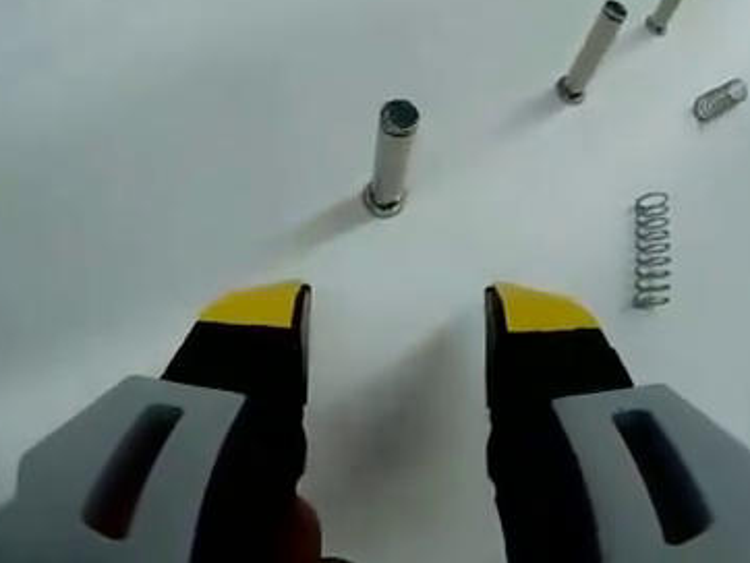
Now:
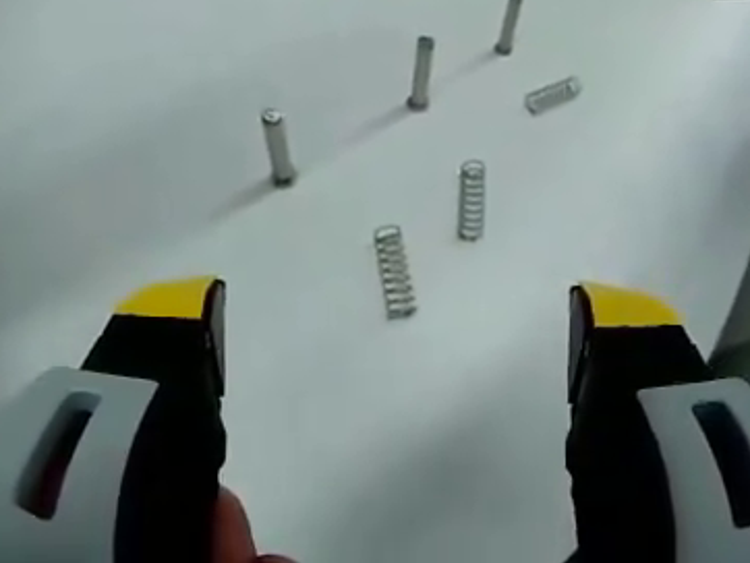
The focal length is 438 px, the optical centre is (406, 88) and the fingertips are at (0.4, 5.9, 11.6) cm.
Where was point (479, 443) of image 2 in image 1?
out of view
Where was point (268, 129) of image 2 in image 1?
[388, 137]
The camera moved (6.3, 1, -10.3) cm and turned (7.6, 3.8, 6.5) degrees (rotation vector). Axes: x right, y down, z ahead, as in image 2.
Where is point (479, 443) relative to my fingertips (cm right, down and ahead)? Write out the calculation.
Same point in image 1: out of view, so can't triangulate
Depth by eye ~ 15.5 cm
Right of the camera ~ 3.5 cm
Down from the camera ~ 16.9 cm
Offset = (right, down, depth) - fingertips = (3.5, 16.9, 15.5) - (0.4, 5.9, 11.6) = (3.1, 11.0, 3.9) cm
Between the fingers? no
